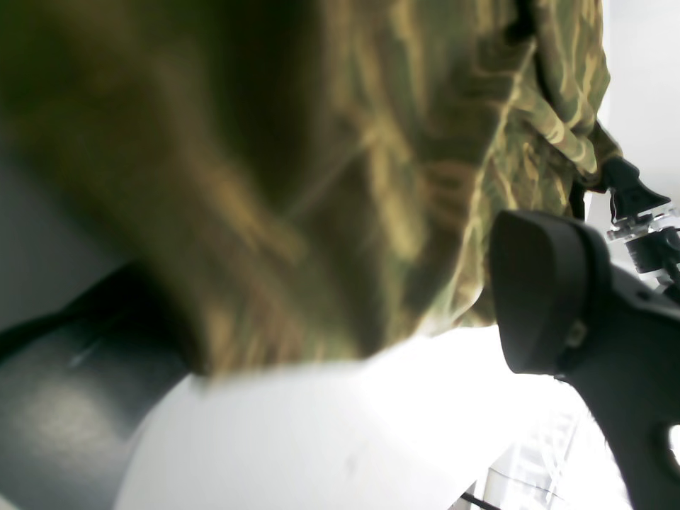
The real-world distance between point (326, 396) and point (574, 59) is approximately 36.1 cm.
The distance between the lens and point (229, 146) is 10.5 cm.
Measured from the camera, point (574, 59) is 32.9 cm away.
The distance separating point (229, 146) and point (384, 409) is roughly 16.2 cm.
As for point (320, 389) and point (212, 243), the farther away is point (320, 389).
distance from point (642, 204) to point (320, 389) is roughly 61.7 cm
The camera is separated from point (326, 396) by 16.6 cm.
